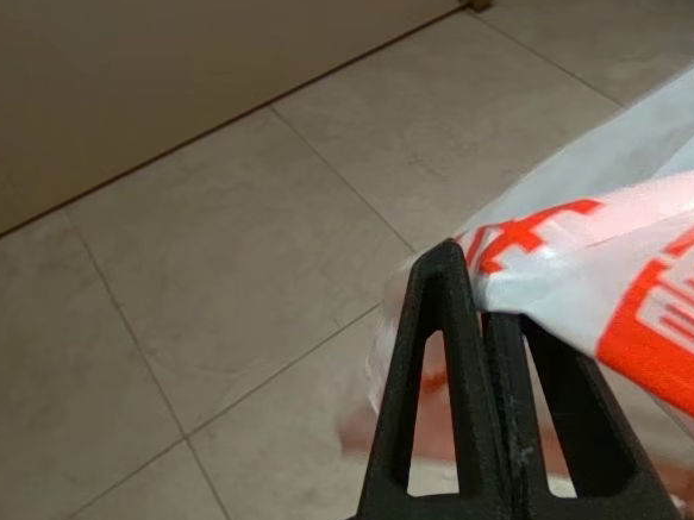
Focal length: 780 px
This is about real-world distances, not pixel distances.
### Find the distance between pixel (61, 503) and pixel (438, 124).
594 millimetres.

### does pixel (324, 389) sit closer to the lens than pixel (438, 124) does
Yes.

### If I'm looking through this camera, how far away is pixel (596, 69)?
924 millimetres.

### What is the distance between the camera and pixel (356, 358)?
777 millimetres.

### Distance of pixel (342, 94) from the lens?
1043 millimetres.

### Could you estimate how far pixel (129, 443) is from the camera?
795 millimetres.

### Distance of pixel (61, 503) from the lens?
771 millimetres.

